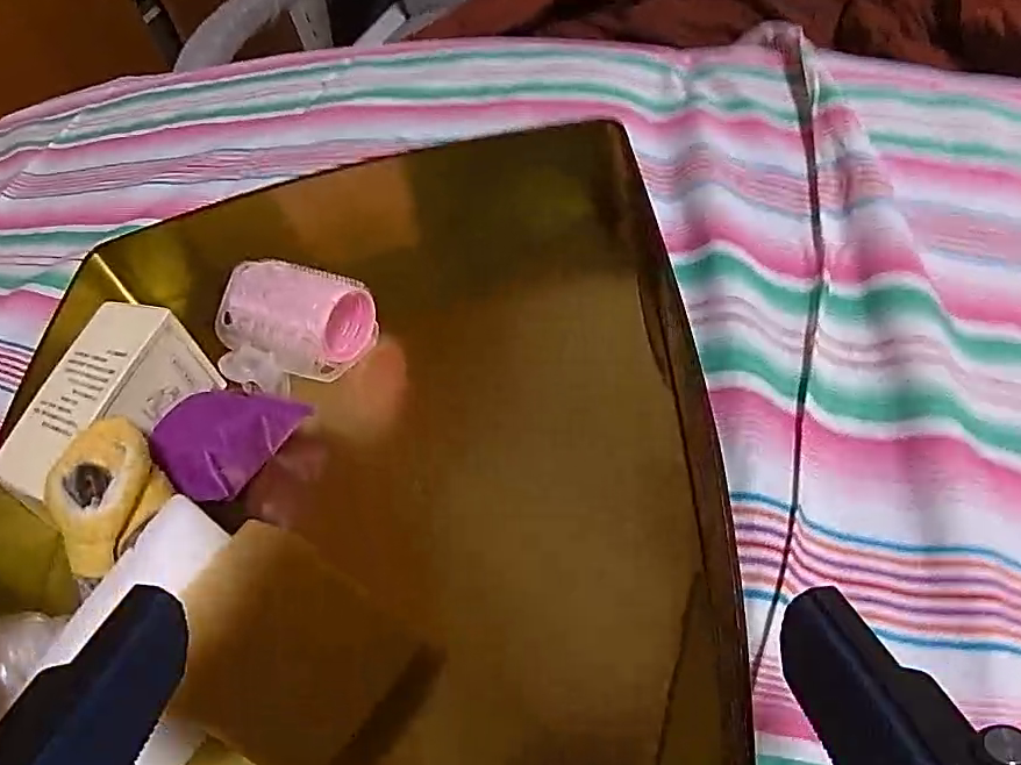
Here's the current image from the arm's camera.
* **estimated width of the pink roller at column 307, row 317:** 4 centimeters
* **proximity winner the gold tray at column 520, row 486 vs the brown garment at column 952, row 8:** the gold tray
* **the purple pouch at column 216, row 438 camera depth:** 25 centimeters
